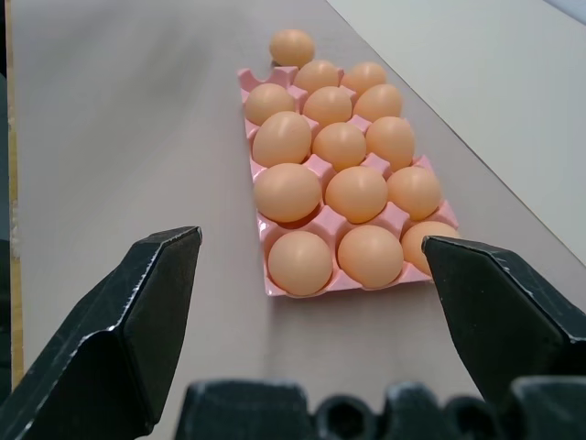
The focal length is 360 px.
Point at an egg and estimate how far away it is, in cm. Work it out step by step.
Position in the image: (293, 46)
Edges: (269, 48), (315, 48)
Size in pixels = 315 − 269 = 46 px
Physical size ≈ 5.0 cm
Distance = focal length × physical size ÷ size in pixels = 360 × 5.0 ÷ 46 = 39.1 cm
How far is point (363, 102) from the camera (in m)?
0.312
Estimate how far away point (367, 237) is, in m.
0.223
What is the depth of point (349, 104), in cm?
30.3
